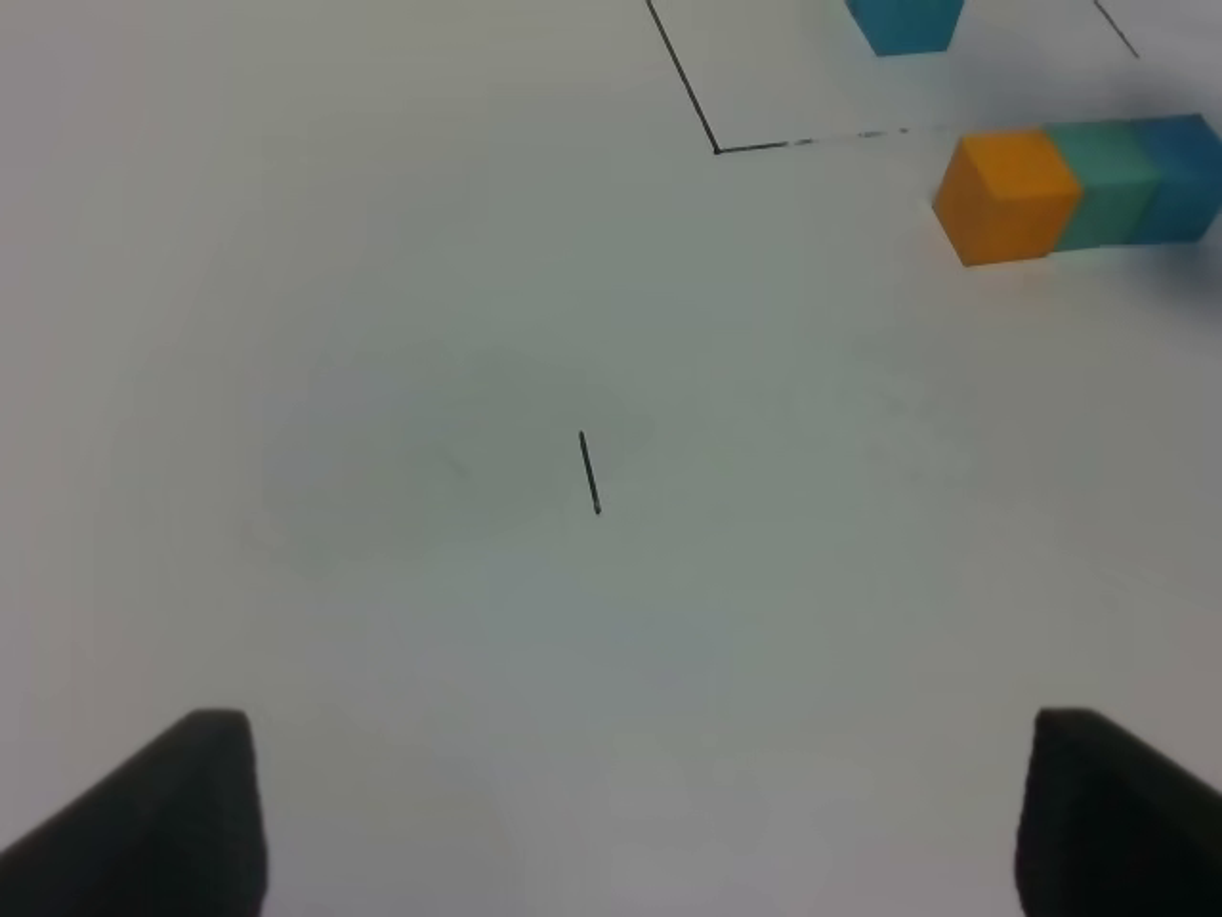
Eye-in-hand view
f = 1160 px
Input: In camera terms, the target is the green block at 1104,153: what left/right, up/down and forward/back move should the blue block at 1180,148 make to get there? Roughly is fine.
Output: Left 35 mm, down 4 mm and back 5 mm.
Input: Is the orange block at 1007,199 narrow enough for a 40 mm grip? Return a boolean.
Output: False
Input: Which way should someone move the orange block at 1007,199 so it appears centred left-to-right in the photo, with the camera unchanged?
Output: Left.
